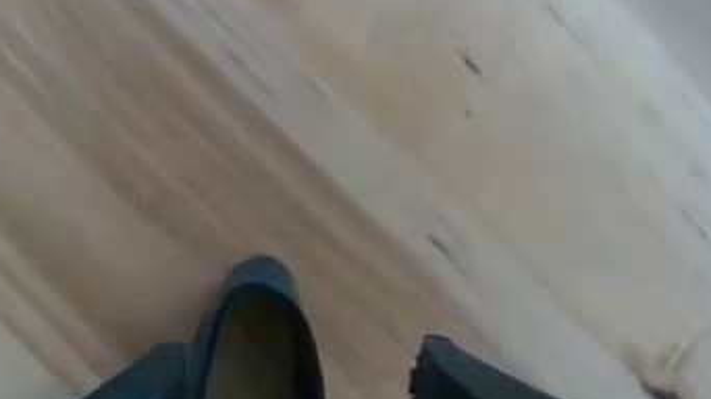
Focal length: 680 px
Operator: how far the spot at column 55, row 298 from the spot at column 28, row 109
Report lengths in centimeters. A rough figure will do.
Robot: The distance is about 3 cm.
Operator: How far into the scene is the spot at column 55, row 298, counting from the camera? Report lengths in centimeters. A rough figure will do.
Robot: The spot at column 55, row 298 sits about 12 cm away.
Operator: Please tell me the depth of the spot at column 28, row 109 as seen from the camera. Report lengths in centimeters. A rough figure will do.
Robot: The spot at column 28, row 109 sits about 11 cm away.
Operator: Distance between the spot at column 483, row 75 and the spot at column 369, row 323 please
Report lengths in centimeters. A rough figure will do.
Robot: The distance is about 5 cm.
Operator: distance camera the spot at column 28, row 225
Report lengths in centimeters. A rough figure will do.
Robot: I'd say 11 cm.
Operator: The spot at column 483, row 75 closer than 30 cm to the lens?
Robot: yes
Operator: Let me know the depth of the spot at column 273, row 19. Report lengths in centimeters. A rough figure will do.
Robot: Depth: 12 cm.
